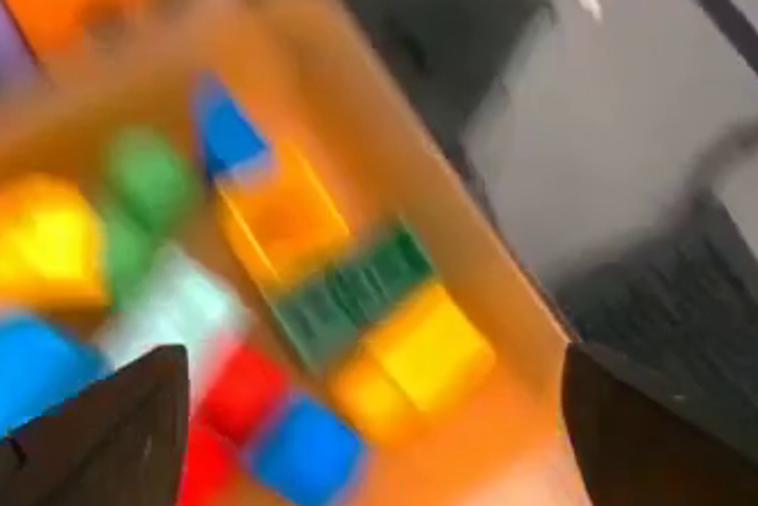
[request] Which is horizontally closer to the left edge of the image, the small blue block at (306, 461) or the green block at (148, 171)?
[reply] The green block
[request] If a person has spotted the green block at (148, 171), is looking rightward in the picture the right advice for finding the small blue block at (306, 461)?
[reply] Yes
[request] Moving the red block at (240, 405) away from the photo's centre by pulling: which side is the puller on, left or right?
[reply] Left
